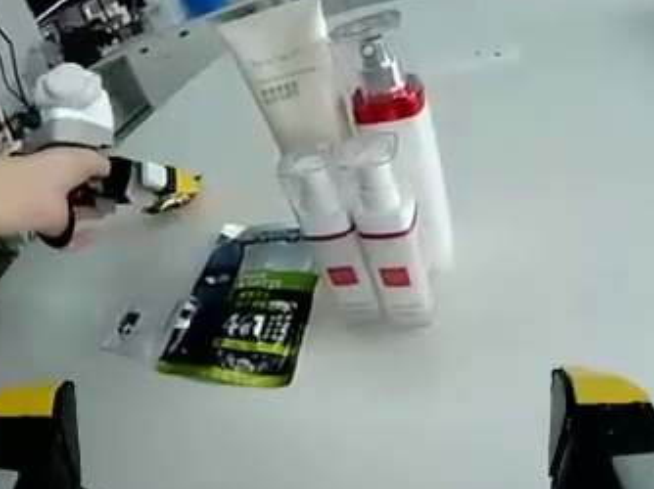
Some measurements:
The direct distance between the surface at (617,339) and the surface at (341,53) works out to 22.3 centimeters.
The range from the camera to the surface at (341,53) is 19.7 centimeters.
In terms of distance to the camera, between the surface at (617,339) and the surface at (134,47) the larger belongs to the surface at (134,47).
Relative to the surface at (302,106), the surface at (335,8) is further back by 189.9 centimeters.
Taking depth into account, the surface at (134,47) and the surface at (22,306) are 285.7 centimeters apart.
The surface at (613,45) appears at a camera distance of 43.1 centimeters.
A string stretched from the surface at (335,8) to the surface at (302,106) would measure 229.7 centimeters.
